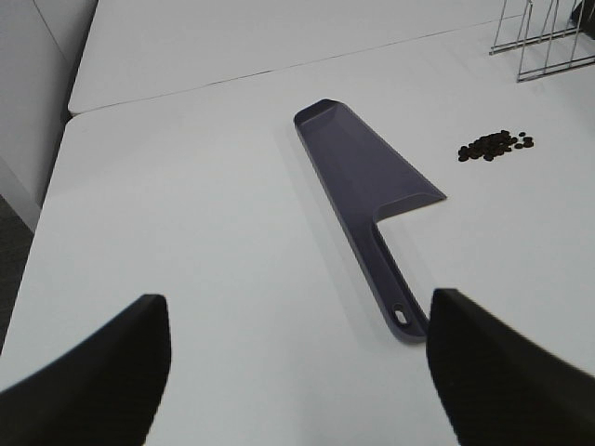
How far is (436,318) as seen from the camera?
114 mm

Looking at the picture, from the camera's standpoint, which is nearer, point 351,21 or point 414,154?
point 414,154

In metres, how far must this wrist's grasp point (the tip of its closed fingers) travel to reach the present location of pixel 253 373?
0.28

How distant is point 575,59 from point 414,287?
0.41 m

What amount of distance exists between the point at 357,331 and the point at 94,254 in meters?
0.28

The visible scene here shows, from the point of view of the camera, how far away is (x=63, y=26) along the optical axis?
81.7 cm

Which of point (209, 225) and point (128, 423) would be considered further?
point (209, 225)

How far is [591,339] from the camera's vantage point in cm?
35.5

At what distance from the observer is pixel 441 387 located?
0.367 feet

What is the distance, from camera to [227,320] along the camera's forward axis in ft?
1.35

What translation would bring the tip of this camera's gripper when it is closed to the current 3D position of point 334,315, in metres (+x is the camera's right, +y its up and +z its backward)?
(0.033, -0.066, -0.278)

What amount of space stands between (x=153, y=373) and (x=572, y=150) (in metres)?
0.51

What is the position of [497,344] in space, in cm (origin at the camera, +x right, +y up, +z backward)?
(4.0, -2.8, -9.1)

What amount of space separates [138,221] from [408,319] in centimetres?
30.4

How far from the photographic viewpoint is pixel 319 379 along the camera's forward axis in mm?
363

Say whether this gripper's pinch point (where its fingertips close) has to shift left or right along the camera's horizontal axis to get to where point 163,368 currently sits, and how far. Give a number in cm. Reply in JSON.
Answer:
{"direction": "left", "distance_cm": 3.3}

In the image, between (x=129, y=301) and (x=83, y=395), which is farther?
(x=129, y=301)

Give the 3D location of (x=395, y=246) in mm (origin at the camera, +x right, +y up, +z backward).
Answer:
(95, -42, -439)

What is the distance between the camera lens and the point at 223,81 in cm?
66.9

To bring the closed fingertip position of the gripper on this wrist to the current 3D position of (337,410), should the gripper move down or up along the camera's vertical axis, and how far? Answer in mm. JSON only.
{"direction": "down", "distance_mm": 123}

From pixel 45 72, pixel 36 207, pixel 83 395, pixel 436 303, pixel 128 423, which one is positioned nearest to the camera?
pixel 83 395

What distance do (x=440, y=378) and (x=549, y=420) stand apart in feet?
0.14

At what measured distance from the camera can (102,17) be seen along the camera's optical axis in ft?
2.84

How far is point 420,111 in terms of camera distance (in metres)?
0.57

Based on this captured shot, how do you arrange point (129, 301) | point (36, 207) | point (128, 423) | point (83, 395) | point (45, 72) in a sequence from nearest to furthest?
point (83, 395) < point (128, 423) < point (129, 301) < point (36, 207) < point (45, 72)

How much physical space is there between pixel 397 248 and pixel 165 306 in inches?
13.69

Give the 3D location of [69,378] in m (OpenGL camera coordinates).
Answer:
(-0.038, -0.029, -0.077)
